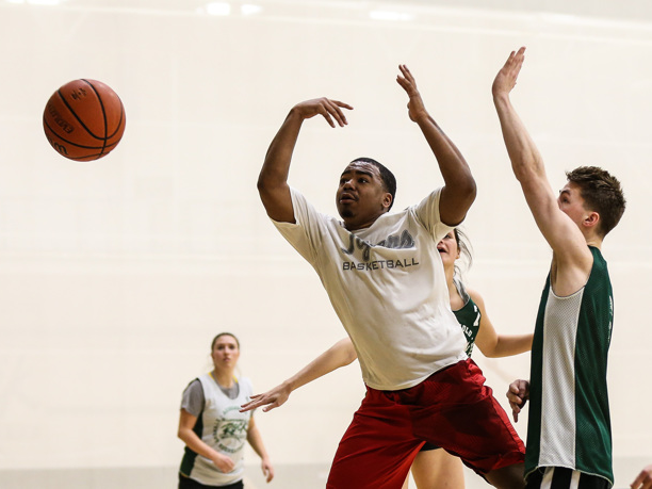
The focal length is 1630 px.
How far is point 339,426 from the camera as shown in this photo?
601 inches

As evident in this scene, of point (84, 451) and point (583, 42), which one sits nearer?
point (84, 451)

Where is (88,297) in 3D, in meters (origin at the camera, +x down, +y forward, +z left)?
(0.49, 14.88, 2.16)

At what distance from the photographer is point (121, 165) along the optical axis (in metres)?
15.3

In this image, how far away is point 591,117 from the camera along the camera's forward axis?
674 inches

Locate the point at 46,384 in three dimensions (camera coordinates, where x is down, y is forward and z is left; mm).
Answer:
(1236, 14443, 2476)

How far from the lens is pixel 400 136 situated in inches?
641

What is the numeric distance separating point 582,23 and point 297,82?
3426 mm

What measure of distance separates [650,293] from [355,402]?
3.49m

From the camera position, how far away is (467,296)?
8.08 m

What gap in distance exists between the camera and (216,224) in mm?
15490

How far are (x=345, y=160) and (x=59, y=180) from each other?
283 centimetres

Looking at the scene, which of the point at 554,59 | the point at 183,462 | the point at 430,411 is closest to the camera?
the point at 430,411

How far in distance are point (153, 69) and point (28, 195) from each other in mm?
1752

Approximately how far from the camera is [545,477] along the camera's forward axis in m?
5.12

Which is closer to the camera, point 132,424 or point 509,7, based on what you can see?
point 132,424

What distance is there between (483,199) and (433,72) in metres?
1.39

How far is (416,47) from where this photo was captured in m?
16.6

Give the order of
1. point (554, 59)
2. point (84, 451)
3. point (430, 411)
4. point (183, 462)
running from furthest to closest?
point (554, 59) → point (84, 451) → point (183, 462) → point (430, 411)

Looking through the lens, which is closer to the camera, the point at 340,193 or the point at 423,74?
the point at 340,193

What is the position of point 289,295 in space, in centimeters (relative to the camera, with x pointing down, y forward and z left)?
(49, 1554, 35)

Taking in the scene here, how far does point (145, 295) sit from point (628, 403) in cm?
503

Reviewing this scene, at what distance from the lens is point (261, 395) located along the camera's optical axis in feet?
24.1
